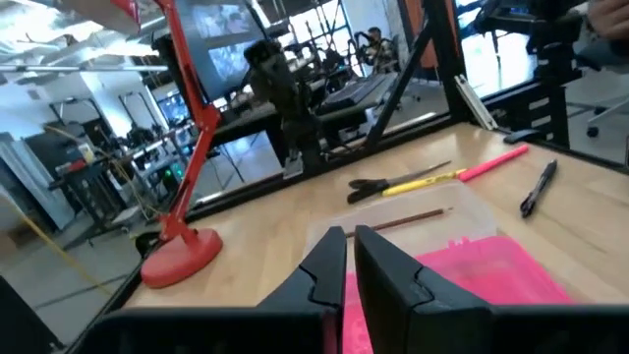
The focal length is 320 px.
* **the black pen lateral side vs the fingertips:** Right
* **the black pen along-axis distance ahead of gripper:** 249 millimeters
